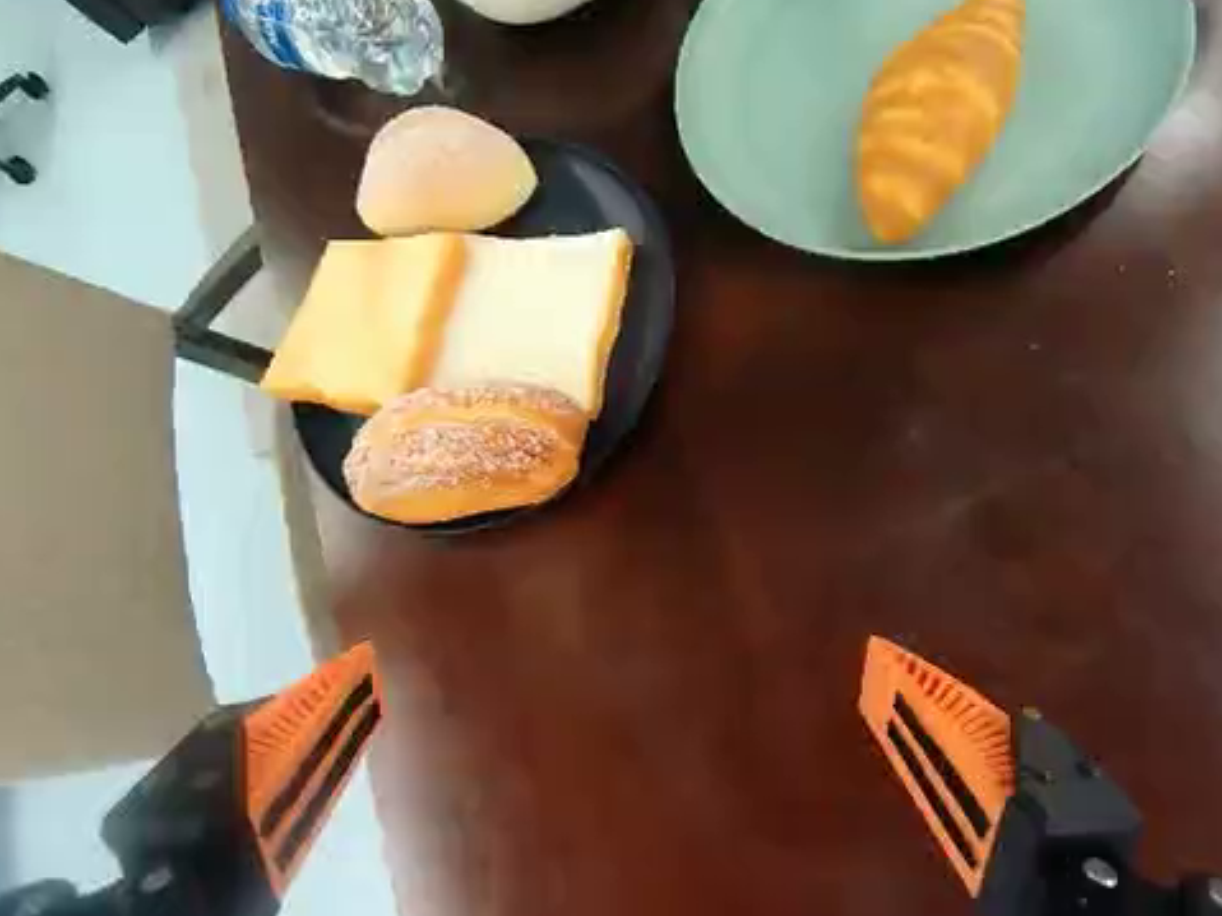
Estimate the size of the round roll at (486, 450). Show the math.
Physical size: about 12.4 cm
Endpoints: (344, 462), (583, 443)
Size in the image = sqrt((583 - 344)^2 + (462 - 443)^2) = 240 px
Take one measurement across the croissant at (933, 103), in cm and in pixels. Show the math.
Physical size: about 6.2 cm
Endpoints: (881, 72), (992, 139)
Size in the image = sqrt((992 - 881)^2 + (139 - 72)^2) = 130 px
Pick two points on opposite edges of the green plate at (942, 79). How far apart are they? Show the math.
Physical size: about 25.1 cm
Endpoints: (677, 79), (1185, 79)
Size in the image = 1185 - 677 = 508 px
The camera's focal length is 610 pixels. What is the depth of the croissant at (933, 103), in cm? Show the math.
Distance from the camera = focal length * physical size / size in the image = 610 * 6.2 / 130 = 29.1 cm
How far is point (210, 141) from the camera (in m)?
1.616
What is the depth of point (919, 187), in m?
0.290
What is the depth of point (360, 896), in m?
1.067
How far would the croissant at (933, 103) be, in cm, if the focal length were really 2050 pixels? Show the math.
Distance from the camera = focal length * physical size / size in the image = 2050 * 6.2 / 130 = 97.8 cm
